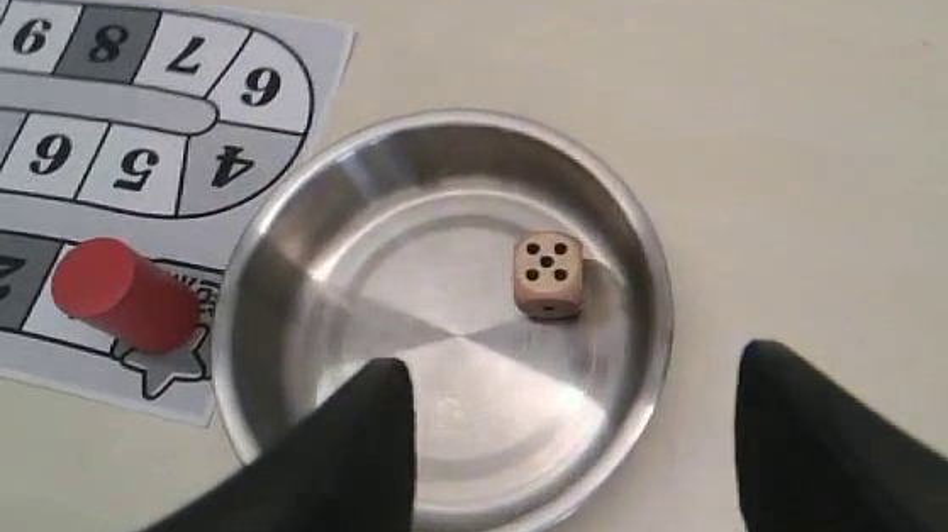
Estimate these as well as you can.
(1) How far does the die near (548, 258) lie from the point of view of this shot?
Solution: 34.2 centimeters.
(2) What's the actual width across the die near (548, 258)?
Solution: 2.7 centimeters.
